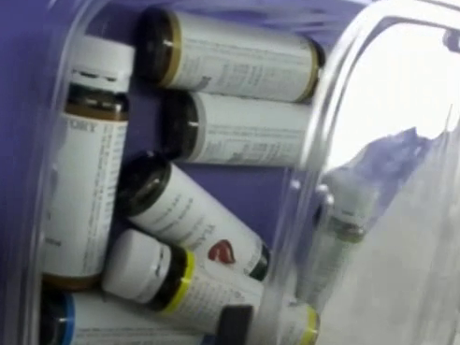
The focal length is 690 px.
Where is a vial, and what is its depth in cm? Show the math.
Position in the image: (210, 55)
Opposite edges: (135, 42), (317, 78)
Size in pixels = sqrt((317 - 135)^2 + (78 - 42)^2) = 186 px
True size: about 6.3 cm
Depth = focal length * true size / size in pixels = 690 * 6.3 / 186 = 23.4 cm
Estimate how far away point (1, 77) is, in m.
0.208
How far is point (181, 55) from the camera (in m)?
0.210
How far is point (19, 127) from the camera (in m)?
0.216
